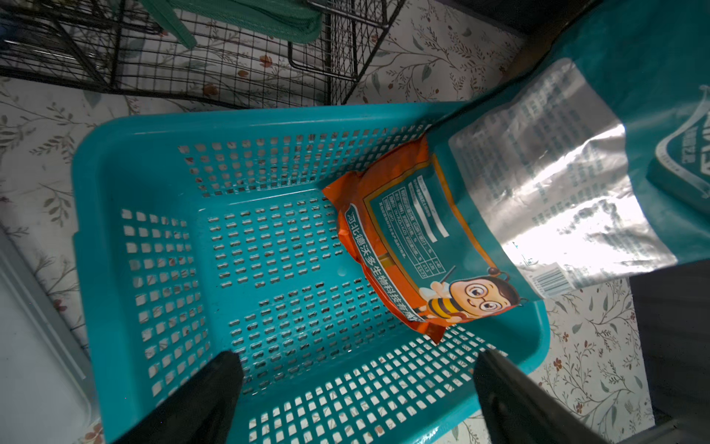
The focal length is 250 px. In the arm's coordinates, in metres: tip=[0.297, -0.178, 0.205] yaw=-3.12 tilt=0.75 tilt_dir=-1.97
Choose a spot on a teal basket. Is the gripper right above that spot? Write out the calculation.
Teal basket: pixel (215, 264)
Going straight down, the gripper lands at: (290, 305)
Error right in the image ~ -0.076 m
Error up in the image ~ 0.040 m
Image right, in the arm's axes = (cos(yaw), sin(yaw)) = (cos(-3.12), sin(-3.12)) = (-1.000, -0.022)
Image up, in the arm's axes = (-sin(yaw), cos(yaw)) = (0.022, -1.000)
Move = error right * image right + error up * image up = -0.076 * (-1.000, -0.022) + 0.040 * (0.022, -1.000) = (0.077, -0.038) m
Target = tip + move = (0.297, -0.178) + (0.077, -0.038) = (0.374, -0.216) m
Length of the move = sqrt(0.077**2 + (-0.038)**2) = 0.086 m
Lined up (within 0.02 m)? 0.086 >= 0.02, so no
